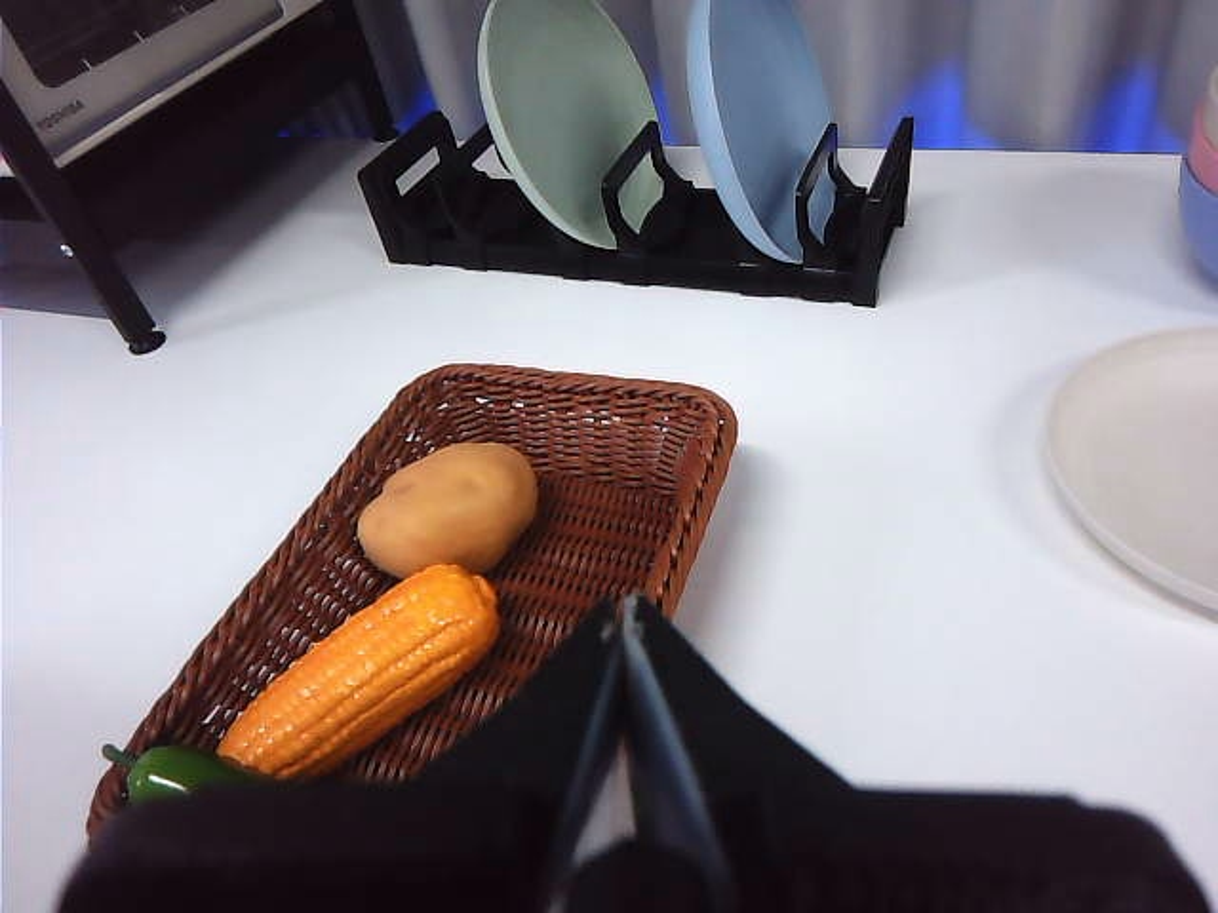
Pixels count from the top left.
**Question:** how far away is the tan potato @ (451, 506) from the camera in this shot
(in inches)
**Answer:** Roughly 15.8 inches

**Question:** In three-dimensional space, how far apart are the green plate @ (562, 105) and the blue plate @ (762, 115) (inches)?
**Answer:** Roughly 6.0 inches

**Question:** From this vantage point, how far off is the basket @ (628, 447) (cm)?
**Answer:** Roughly 46.8 centimeters

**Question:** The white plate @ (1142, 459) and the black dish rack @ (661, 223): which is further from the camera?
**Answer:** The black dish rack

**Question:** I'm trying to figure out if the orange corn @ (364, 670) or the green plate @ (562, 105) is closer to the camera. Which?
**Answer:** The orange corn

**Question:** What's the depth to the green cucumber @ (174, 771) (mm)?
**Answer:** Roughly 325 millimeters

